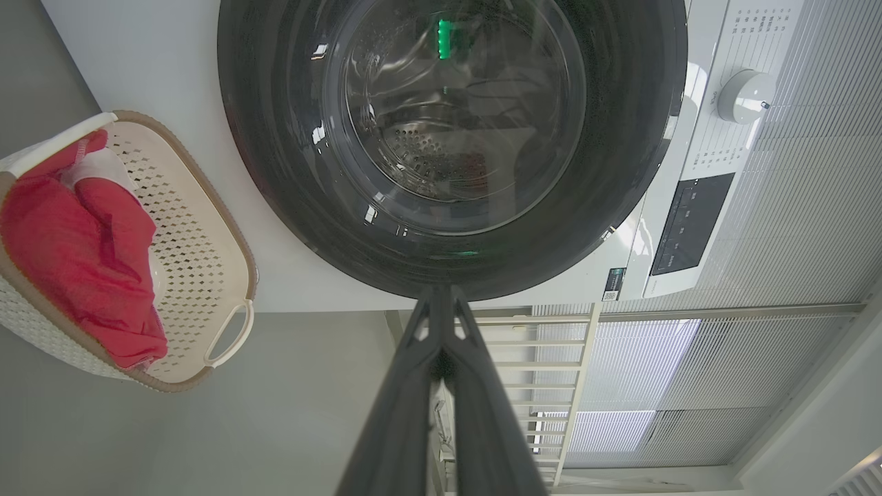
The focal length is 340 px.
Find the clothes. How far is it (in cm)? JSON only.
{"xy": [76, 255], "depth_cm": 33.1}
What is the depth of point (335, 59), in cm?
38.0
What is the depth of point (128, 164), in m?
0.379
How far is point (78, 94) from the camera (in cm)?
38.9
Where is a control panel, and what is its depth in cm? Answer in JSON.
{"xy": [685, 223], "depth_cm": 43.2}
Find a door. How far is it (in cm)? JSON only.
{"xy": [275, 173], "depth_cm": 40.7}
